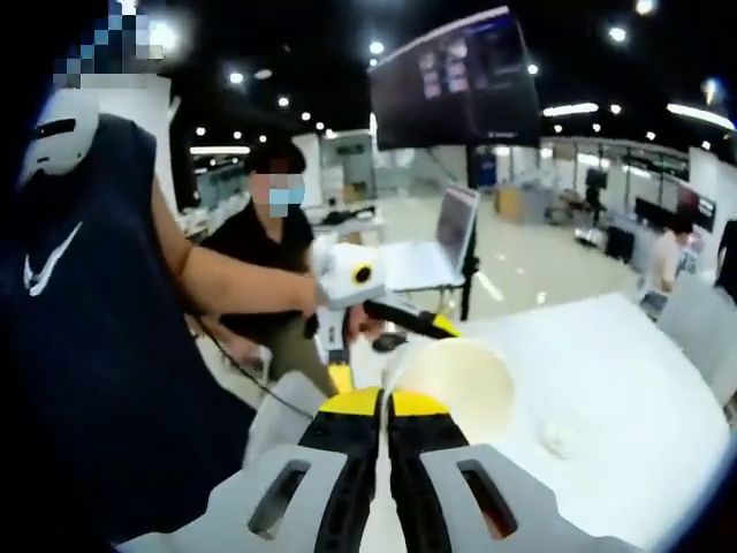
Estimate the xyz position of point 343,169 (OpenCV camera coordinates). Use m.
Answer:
(-1.007, -3.011, 6.149)

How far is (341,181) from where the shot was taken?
6297 millimetres

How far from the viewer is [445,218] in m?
0.823

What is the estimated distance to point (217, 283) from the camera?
1.064ft

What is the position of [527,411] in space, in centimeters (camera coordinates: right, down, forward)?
(32.3, 28.9, 40.8)

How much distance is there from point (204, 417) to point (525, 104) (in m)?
0.730

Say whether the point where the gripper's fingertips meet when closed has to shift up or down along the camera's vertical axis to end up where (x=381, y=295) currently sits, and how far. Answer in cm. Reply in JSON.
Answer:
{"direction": "up", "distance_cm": 3.6}

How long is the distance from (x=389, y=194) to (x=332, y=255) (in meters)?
6.569

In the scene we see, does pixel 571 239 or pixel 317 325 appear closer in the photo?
pixel 317 325

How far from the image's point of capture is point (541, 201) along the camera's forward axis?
4.356 metres

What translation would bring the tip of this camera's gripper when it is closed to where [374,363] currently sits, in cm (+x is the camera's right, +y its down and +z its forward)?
(-2.6, 15.8, 47.6)

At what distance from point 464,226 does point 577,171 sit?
18.498ft

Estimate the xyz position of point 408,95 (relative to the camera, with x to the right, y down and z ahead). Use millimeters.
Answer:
(82, -551, 572)

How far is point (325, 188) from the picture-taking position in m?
6.371

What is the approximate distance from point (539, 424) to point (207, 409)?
0.596m

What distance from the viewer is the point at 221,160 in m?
4.637

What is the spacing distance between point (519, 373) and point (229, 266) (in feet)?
2.190

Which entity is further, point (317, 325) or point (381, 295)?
point (381, 295)

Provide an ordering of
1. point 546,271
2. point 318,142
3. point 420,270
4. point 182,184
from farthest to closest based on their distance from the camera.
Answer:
point 318,142
point 546,271
point 182,184
point 420,270

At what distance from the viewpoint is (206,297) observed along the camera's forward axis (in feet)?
1.048

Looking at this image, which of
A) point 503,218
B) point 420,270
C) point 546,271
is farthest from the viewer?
point 503,218

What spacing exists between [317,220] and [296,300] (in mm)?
1883

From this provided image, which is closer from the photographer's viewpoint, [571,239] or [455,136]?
[455,136]

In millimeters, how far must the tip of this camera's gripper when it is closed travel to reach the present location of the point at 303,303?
265

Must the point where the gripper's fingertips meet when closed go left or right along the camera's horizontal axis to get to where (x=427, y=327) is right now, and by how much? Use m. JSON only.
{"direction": "right", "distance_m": 0.047}

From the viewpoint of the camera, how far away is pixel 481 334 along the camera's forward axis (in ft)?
2.180

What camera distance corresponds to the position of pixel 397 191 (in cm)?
633.1
